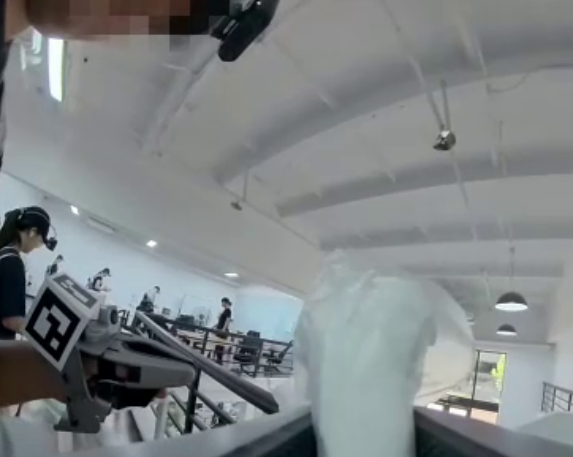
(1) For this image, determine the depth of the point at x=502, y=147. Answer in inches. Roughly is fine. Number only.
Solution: 79
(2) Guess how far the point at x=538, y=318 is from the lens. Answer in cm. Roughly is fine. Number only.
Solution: 340
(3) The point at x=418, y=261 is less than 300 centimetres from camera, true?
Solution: no
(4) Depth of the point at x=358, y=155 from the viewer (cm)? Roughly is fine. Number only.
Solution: 317
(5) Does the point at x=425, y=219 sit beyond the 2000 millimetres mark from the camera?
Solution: yes
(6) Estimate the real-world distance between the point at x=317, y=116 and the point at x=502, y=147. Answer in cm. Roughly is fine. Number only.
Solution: 219
